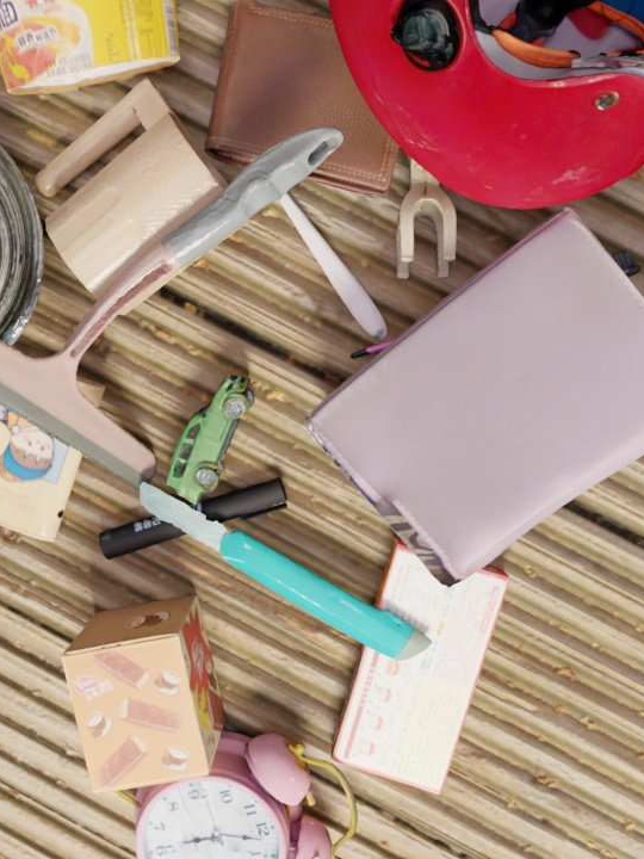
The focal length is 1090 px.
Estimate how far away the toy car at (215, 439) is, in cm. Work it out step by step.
Edge pixels: (236, 374), (183, 499)
Physical size across the line of sight: about 8.9 cm
Apparent size = sqrt((236 - 183)^2 + (499 - 374)^2) = 136 px
Depth = focal length * physical size / apparent size = 1090 * 8.9 / 136 = 71.3 cm
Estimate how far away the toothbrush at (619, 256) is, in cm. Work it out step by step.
Edge pixels: (354, 351), (640, 265)
Physical size across the line of sight: about 19.2 cm
Apparent size = sqrt((640 - 354)^2 + (351 - 265)^2) = 299 px
Depth = focal length * physical size / apparent size = 1090 * 19.2 / 299 = 70.0 cm
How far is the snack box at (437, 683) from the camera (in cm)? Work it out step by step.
Edge pixels: (480, 569), (413, 788)
Physical size across the line of sight: about 15.3 cm
Apparent size = sqrt((480 - 413)^2 + (788 - 569)^2) = 229 px
Depth = focal length * physical size / apparent size = 1090 * 15.3 / 229 = 72.8 cm
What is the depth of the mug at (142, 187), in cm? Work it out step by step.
Edge pixels: (52, 244), (186, 133)
Physical size across the line of sight: about 11.1 cm
Apparent size = sqrt((186 - 52)^2 + (244 - 133)^2) = 174 px
Depth = focal length * physical size / apparent size = 1090 * 11.1 / 174 = 69.5 cm
